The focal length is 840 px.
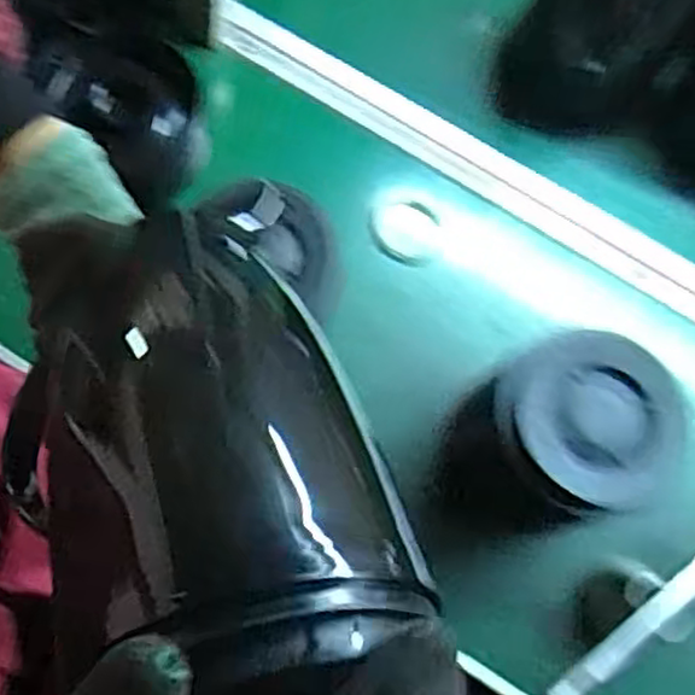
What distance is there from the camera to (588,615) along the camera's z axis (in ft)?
2.03

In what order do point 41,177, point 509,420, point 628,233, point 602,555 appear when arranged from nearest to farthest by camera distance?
point 41,177 → point 509,420 → point 602,555 → point 628,233

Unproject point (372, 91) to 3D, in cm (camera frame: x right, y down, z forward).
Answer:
(1.8, -21.7, 71.5)

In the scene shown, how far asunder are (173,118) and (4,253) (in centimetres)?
17.6

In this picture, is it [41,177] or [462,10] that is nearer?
[41,177]

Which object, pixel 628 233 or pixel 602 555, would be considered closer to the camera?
pixel 602 555

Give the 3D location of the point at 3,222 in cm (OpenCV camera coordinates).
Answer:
(-16.0, -5.8, 36.9)

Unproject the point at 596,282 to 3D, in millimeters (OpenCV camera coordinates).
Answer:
(194, -52, 702)

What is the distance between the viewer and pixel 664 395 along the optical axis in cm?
55.9

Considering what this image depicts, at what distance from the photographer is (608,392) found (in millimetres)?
561

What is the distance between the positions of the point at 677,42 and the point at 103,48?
0.45 metres

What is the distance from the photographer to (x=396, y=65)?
77.8 cm

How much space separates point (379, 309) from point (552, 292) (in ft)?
0.46

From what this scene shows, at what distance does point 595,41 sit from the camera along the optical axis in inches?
27.68

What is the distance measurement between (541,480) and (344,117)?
0.35 meters

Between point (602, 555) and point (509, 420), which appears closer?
point (509, 420)

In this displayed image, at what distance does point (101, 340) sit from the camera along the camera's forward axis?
1.290ft

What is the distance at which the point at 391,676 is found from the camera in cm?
23.7

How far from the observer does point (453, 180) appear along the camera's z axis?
71.4 cm

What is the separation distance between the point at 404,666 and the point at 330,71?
0.58 meters

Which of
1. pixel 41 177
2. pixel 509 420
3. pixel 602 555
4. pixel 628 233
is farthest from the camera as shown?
pixel 628 233

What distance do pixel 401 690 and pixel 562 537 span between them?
17.16 inches

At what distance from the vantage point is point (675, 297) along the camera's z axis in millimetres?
703
